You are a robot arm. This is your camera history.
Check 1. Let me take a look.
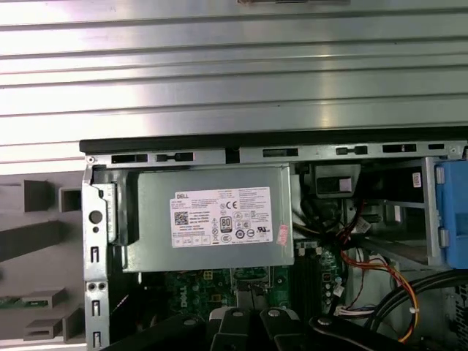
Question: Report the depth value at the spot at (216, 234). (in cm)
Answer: Approximately 22.2 cm.

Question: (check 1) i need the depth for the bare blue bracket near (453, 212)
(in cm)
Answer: Approximately 21.5 cm.

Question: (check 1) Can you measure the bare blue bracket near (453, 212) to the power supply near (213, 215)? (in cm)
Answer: Approximately 18.2 cm.

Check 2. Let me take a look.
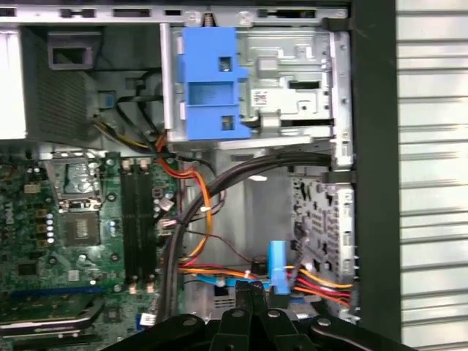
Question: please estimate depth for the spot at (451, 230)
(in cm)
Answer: Approximately 41.1 cm.

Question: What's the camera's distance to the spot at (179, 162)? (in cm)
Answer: Approximately 34.9 cm.

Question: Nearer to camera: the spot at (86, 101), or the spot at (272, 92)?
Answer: The spot at (272, 92).

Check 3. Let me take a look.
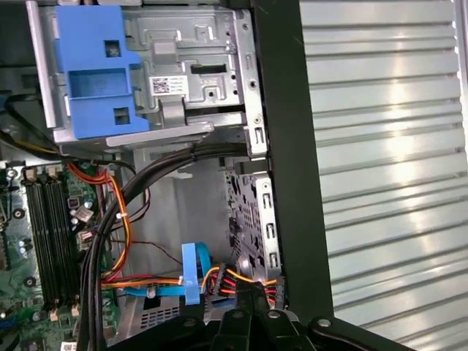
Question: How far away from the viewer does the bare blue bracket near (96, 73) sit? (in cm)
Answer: Approximately 18.2 cm.

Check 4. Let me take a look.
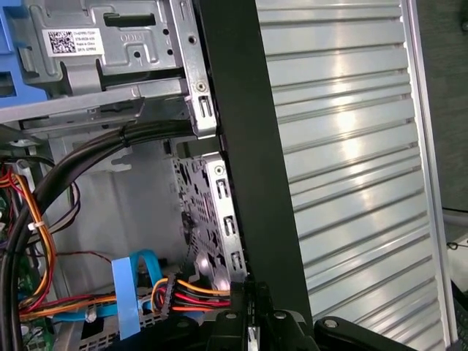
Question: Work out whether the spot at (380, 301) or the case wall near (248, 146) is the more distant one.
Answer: The spot at (380, 301).

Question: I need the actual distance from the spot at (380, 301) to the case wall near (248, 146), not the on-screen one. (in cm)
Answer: Approximately 42.3 cm.

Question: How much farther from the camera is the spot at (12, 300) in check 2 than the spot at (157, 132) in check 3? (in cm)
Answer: 16.2 cm.

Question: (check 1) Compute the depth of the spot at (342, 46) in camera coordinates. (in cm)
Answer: Approximately 38.8 cm.

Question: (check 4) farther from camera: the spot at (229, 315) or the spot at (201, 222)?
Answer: The spot at (201, 222).

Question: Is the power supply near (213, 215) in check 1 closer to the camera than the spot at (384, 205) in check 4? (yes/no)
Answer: Yes.

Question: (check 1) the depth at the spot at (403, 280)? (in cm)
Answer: Approximately 29.1 cm.

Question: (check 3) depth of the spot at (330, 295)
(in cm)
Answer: Approximately 21.7 cm.

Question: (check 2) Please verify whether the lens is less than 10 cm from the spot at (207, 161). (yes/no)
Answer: No.

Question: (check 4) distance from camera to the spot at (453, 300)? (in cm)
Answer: Approximately 51.7 cm.

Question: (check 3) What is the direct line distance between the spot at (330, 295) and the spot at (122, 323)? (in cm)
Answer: Approximately 17.6 cm.

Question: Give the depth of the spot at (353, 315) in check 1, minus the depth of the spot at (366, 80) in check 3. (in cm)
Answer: -9.6 cm.

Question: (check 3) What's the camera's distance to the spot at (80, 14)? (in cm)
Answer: Approximately 17.5 cm.

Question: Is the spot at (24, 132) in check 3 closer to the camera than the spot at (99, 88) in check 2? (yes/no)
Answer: Yes.

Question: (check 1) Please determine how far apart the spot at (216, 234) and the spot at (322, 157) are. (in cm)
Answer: Approximately 9.9 cm.

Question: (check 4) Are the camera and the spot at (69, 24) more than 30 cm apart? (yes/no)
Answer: No.

